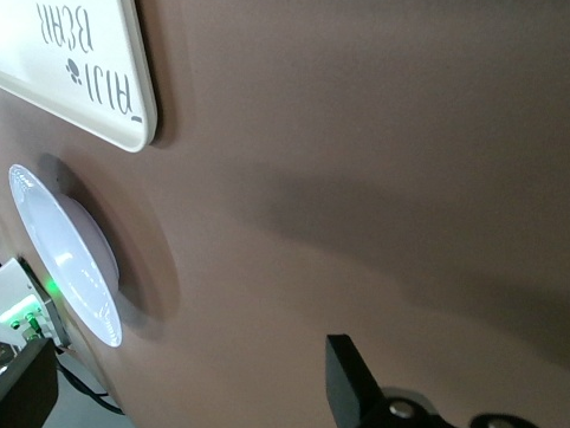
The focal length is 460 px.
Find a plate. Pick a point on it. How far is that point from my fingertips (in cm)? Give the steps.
Where the fingertips would meet: at (192, 342), depth ≈ 16.4 cm
Plate: at (66, 255), depth ≈ 54.9 cm
Ahead = object depth − fingertip depth = 54.9 − 16.4 = 38.5 cm
Right of the fingertips ≈ -17.7 cm
Down from the fingertips ≈ 3.7 cm
Distance = √(ahead² + right² + down²) = √(38.5² + (-17.7)² + 3.7²) = 42.5 cm
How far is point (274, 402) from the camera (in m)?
0.327
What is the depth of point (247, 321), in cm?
30.2
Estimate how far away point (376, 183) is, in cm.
17.2
